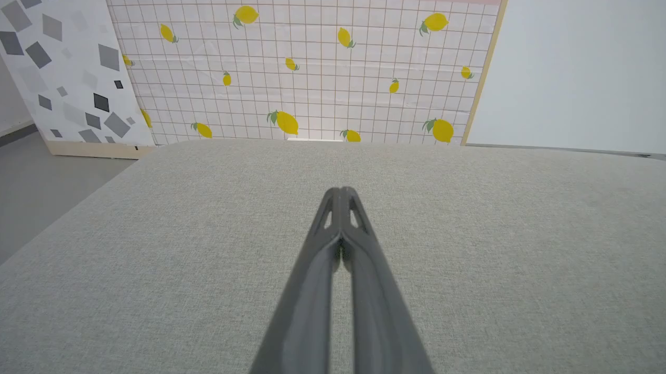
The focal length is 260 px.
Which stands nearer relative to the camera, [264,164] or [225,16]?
[264,164]

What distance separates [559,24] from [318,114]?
958 mm

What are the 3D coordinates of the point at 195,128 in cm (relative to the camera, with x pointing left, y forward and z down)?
(55.7, 101.9, -24.1)

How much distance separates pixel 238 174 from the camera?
1.188 feet

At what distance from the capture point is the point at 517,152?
459mm

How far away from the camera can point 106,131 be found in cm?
105.9

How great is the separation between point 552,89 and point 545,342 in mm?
1233

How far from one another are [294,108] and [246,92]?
184 mm

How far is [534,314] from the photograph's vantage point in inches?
7.94

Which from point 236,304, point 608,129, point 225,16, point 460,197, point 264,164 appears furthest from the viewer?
point 608,129

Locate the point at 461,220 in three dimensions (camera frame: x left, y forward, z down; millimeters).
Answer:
(-141, 283, 36)

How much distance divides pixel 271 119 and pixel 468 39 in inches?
28.53

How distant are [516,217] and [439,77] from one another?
71.3cm

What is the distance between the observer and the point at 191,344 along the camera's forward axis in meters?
0.184

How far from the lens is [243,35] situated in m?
0.813

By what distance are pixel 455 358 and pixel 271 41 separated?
926 mm

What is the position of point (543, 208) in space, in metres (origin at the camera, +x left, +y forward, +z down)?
(-0.256, 0.305, 0.026)

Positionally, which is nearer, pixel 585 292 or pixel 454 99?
pixel 585 292

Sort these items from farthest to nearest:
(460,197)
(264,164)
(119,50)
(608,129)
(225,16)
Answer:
(608,129)
(119,50)
(225,16)
(264,164)
(460,197)

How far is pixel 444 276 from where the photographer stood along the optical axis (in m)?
0.227

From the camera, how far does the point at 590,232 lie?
0.272 metres

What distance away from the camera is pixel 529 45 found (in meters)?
0.930
